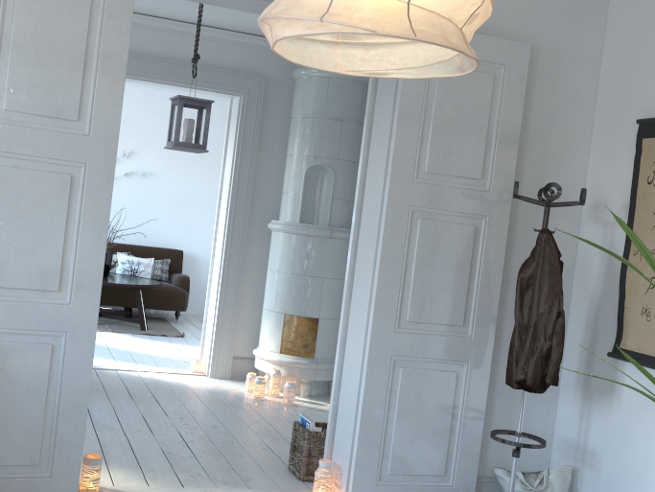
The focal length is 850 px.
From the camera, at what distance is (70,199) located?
138 inches

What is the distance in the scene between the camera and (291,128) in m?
6.83

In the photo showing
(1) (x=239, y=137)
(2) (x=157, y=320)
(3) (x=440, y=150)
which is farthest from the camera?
(2) (x=157, y=320)

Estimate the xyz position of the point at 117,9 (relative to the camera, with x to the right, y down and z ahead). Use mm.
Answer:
(-885, -1000, 3527)

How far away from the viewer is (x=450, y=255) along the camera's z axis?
13.7 ft

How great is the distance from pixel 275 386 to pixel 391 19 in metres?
5.58

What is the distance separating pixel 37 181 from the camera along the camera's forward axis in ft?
11.2

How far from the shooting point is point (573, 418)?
440 centimetres

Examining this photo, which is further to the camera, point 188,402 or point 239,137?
point 239,137

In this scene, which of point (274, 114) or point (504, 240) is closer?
point (504, 240)

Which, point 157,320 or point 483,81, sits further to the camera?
point 157,320

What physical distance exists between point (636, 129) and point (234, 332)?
3.78 m

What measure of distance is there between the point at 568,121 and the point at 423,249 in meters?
1.07

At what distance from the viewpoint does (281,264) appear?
6665 millimetres

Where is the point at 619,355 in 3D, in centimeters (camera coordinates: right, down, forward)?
(136, 51, 410)

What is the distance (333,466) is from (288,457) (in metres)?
0.62

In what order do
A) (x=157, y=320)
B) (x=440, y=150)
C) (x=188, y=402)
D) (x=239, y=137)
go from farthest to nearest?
(x=157, y=320) → (x=239, y=137) → (x=188, y=402) → (x=440, y=150)

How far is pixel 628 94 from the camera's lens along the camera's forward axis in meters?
4.28

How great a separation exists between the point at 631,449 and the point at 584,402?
0.38 m

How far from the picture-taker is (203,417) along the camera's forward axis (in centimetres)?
556

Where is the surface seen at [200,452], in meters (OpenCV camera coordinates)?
(-0.71, 1.16, 4.74)

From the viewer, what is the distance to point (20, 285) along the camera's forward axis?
342 centimetres

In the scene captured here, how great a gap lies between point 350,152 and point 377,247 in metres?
2.67
